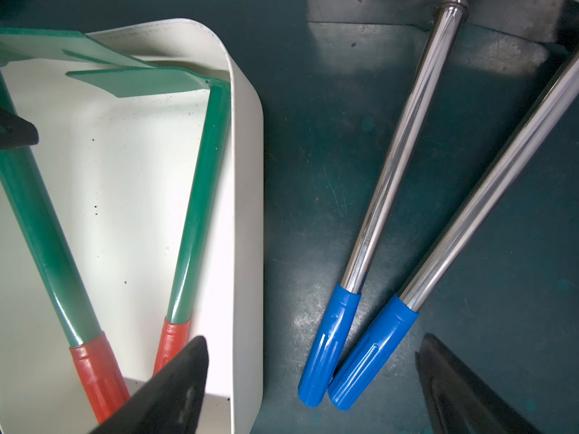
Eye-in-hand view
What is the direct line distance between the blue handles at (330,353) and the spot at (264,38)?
12 inches
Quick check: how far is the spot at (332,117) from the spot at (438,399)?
9 inches
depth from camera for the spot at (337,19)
9 inches
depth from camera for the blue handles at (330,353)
9 inches
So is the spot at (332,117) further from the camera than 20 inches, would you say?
no
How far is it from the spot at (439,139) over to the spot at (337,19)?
6 inches
